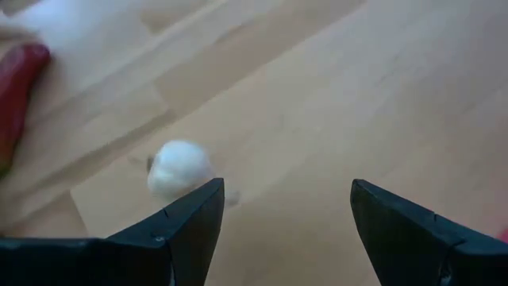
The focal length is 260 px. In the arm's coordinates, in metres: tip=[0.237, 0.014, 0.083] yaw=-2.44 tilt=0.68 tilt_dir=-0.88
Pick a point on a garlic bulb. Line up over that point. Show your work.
Garlic bulb: at (178, 165)
Going straight down, the gripper lands at: (269, 210)
Error right in the picture ≈ -0.062 m
Error up in the picture ≈ 0.026 m
Picture right, in the arm's axes = (cos(yaw), sin(yaw)) = (cos(-2.44), sin(-2.44)) = (-0.764, -0.645)
Picture up, in the arm's axes = (-sin(yaw), cos(yaw)) = (0.645, -0.764)
Move = error right * picture right + error up * picture up = -0.062 * (-0.764, -0.645) + 0.026 * (0.645, -0.764) = (0.064, 0.020) m
Goal = tip + move = (0.237, 0.014) + (0.064, 0.020) = (0.301, 0.034) m
Distance to move = sqrt(0.064^2 + 0.020^2) = 0.067 m
Lined up before moving (within 0.02 m)? 0.067 >= 0.02, so no
